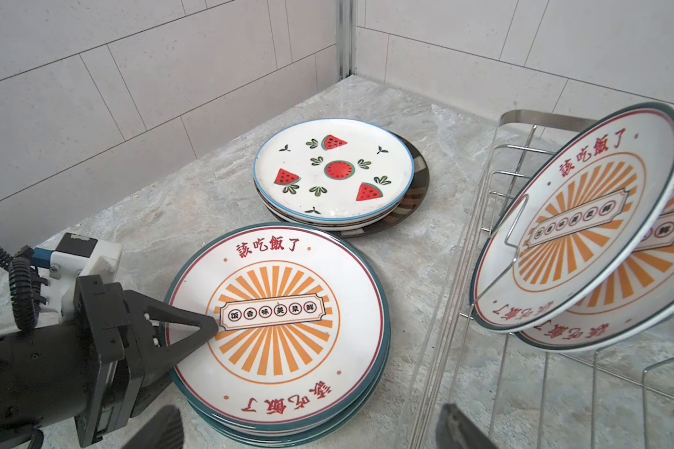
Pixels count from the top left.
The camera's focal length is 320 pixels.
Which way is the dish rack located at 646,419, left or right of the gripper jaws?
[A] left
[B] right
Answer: B
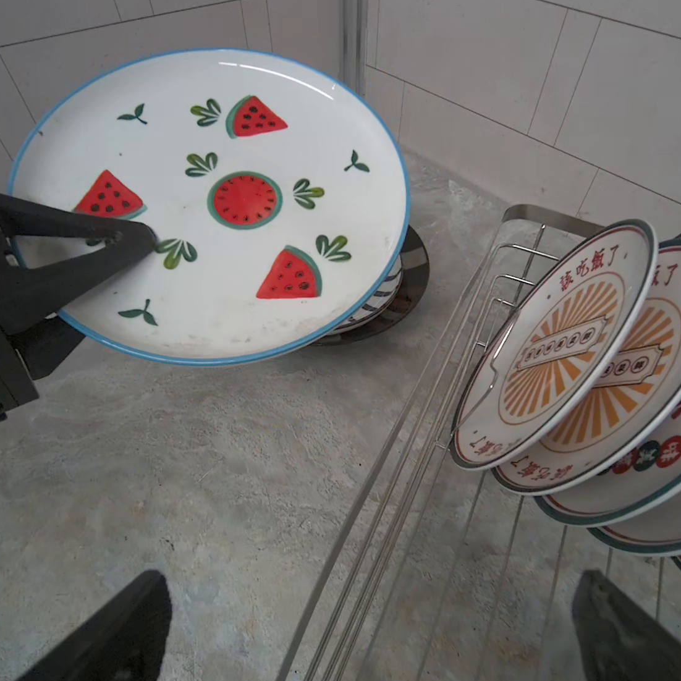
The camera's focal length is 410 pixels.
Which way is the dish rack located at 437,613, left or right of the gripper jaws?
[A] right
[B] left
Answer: A
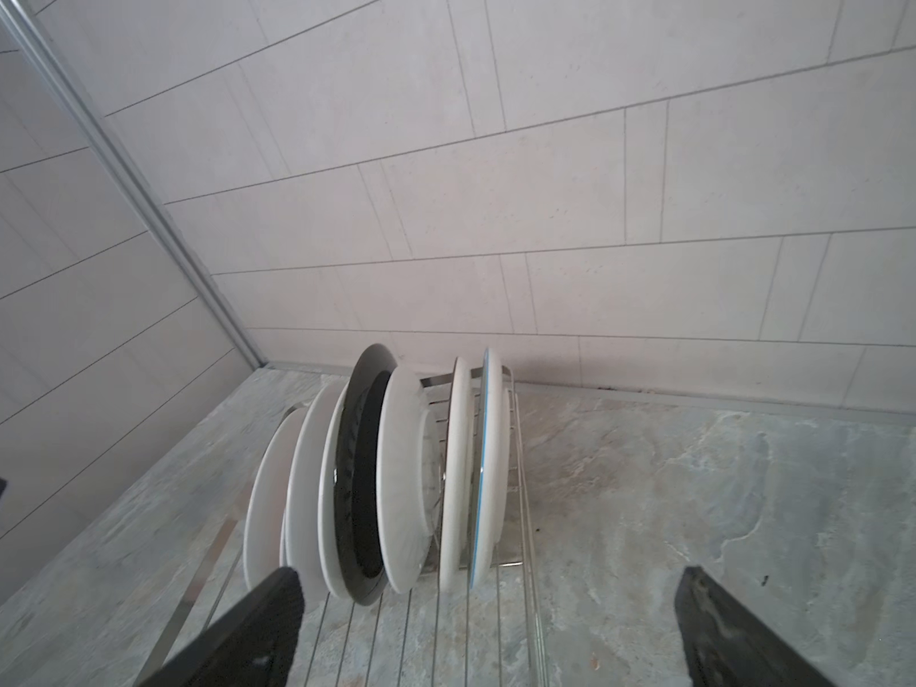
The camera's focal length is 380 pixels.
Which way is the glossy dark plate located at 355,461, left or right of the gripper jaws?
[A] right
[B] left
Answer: B
